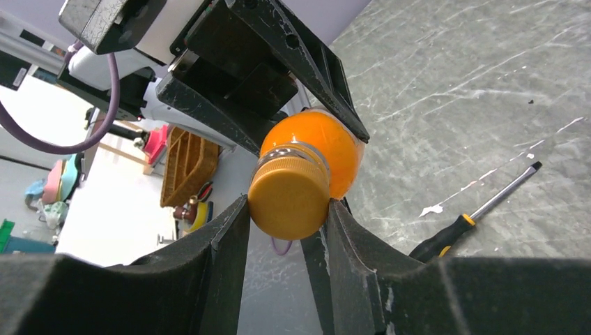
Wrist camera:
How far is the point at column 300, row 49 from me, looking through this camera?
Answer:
around 7.4 inches
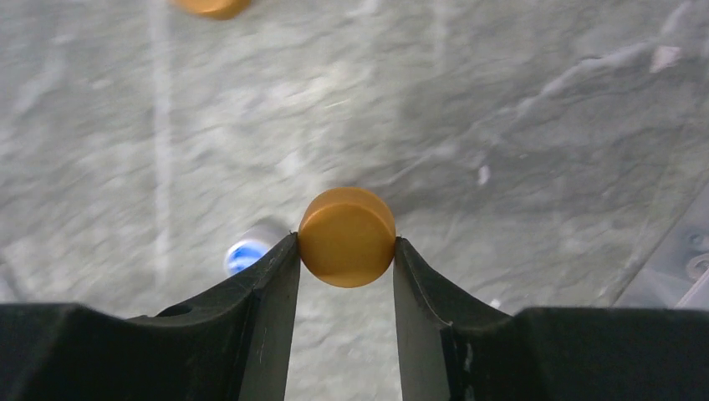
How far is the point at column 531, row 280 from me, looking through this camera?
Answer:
around 6.8 inches
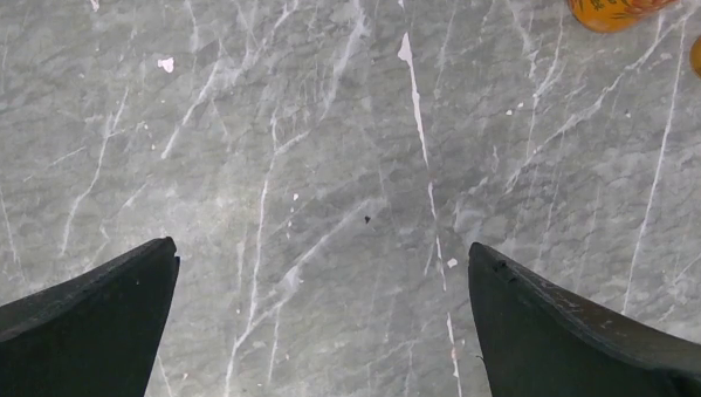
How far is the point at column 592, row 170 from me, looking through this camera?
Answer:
around 15.4 inches
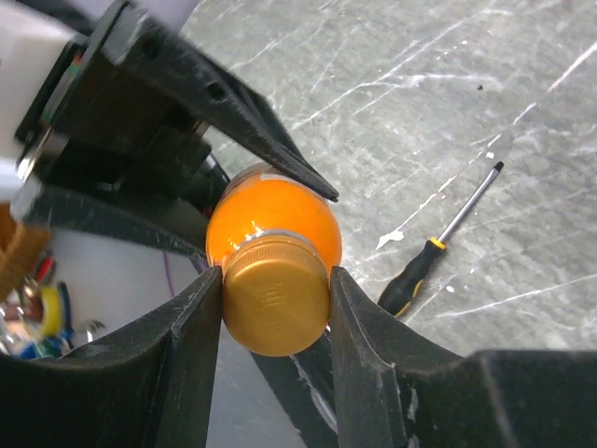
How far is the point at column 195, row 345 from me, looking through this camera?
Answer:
around 3.6 inches
